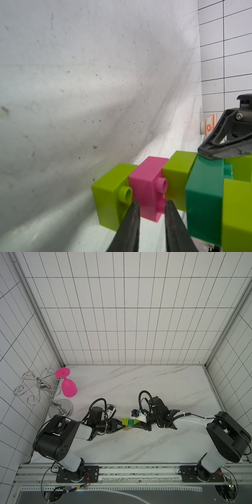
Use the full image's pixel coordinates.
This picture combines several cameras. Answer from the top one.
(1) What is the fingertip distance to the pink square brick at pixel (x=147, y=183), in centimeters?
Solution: 2
